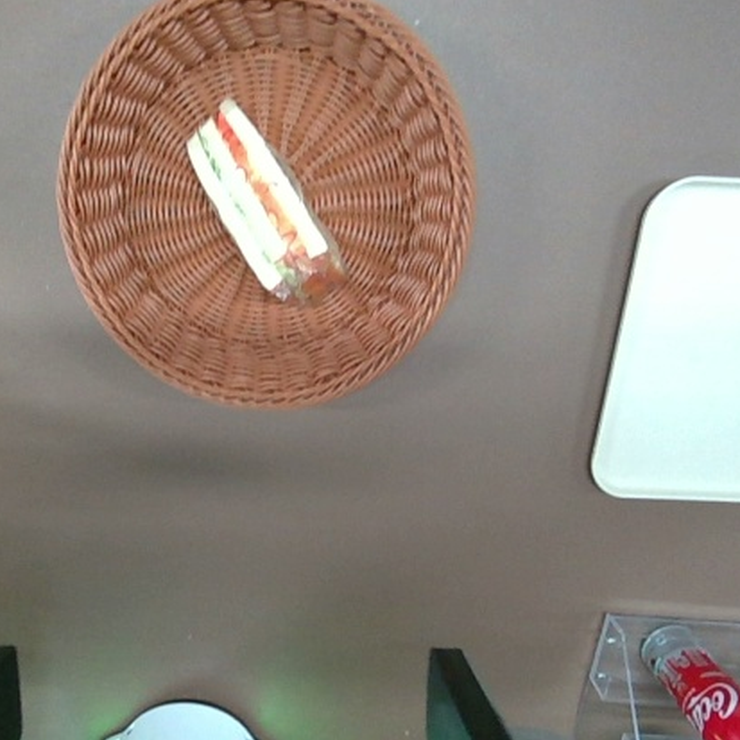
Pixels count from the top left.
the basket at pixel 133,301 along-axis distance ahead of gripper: 39.2 cm
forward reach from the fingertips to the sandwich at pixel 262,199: 30.7 cm
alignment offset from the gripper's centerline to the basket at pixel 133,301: 9.9 cm left and 9.2 cm up
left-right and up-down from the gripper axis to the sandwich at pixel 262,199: 0.2 cm right and 15.4 cm up
